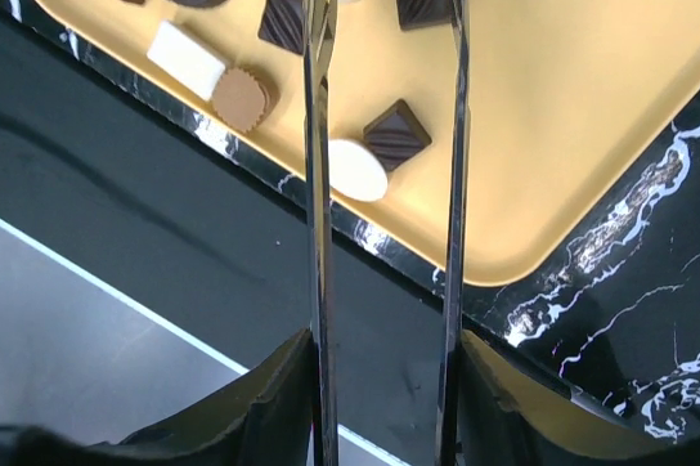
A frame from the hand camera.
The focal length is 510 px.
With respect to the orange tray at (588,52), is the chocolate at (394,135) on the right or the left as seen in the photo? left
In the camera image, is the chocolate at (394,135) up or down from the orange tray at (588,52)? down
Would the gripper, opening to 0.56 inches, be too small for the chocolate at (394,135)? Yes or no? Yes.
